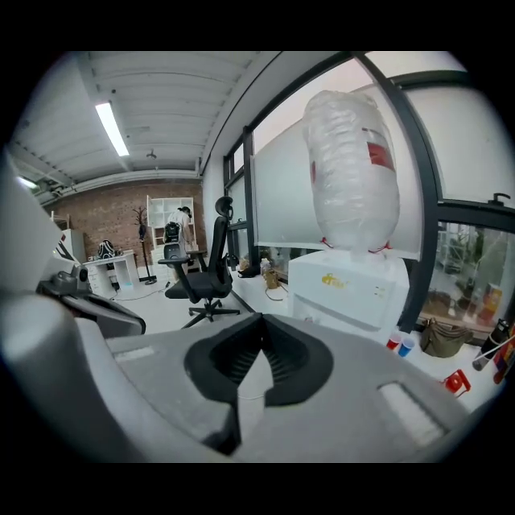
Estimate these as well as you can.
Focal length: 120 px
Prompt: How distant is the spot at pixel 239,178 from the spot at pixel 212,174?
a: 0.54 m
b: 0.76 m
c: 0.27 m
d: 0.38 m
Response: b

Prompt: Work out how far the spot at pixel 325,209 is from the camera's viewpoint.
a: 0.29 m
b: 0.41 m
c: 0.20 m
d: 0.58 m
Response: a

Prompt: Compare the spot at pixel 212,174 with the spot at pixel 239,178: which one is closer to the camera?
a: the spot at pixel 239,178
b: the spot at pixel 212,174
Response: a

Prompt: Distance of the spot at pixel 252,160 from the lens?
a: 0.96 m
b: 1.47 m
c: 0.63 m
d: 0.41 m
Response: b

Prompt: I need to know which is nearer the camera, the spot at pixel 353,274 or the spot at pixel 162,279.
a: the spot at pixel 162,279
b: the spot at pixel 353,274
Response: b

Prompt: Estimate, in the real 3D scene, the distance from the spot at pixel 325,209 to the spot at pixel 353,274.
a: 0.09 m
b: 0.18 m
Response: b

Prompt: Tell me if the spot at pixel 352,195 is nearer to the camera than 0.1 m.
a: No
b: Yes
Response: a

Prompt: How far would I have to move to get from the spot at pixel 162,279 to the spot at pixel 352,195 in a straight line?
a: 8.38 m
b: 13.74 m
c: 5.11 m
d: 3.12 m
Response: d

